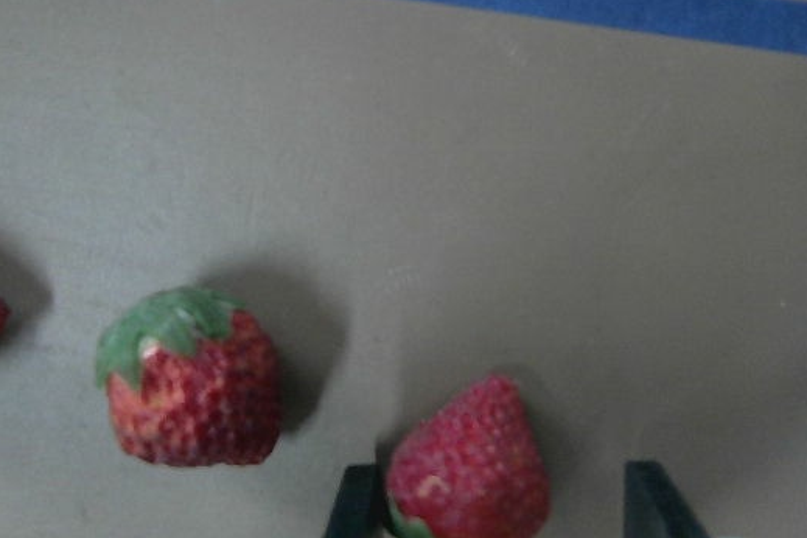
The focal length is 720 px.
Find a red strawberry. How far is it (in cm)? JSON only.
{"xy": [187, 366], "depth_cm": 12.4}
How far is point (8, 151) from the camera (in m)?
0.145
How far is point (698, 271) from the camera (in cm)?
14.7
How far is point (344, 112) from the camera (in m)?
0.143
